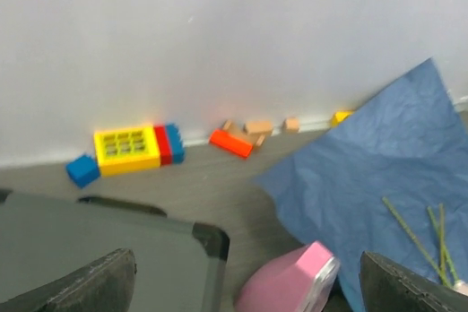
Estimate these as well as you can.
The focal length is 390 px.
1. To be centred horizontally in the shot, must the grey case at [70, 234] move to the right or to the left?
right
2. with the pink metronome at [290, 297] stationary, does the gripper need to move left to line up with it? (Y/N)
N
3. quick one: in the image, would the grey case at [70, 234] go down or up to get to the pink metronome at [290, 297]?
down
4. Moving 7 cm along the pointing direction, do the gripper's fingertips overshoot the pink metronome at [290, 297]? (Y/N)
N
